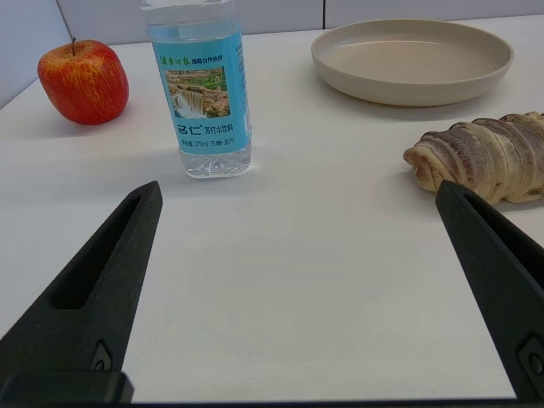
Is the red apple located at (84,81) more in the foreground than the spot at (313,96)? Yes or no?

Yes.

